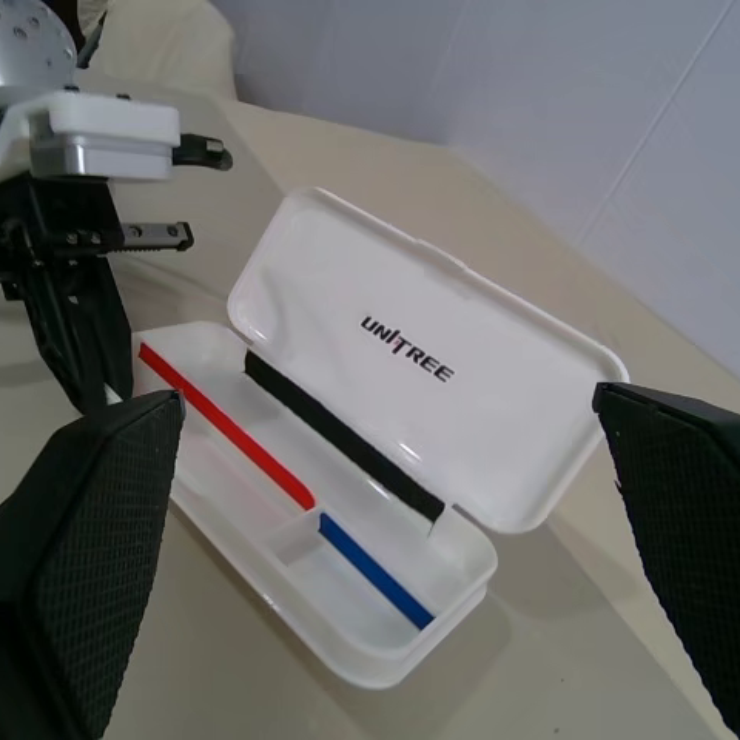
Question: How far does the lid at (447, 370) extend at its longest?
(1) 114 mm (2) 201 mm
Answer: 2

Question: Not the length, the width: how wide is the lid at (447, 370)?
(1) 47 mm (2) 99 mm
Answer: 2

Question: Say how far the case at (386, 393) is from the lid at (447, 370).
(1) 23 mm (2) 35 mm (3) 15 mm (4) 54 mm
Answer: 2

